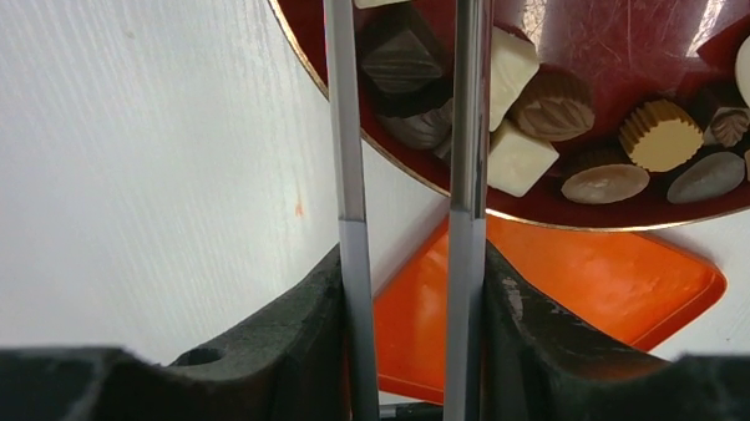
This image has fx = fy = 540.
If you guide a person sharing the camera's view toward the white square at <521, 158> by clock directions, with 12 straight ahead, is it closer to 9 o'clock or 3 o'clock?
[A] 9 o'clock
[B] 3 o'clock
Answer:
B
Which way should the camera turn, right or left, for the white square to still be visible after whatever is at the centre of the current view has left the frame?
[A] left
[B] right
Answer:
B
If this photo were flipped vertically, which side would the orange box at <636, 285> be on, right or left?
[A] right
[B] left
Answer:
A
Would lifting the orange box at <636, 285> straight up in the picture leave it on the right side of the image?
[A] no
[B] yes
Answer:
B
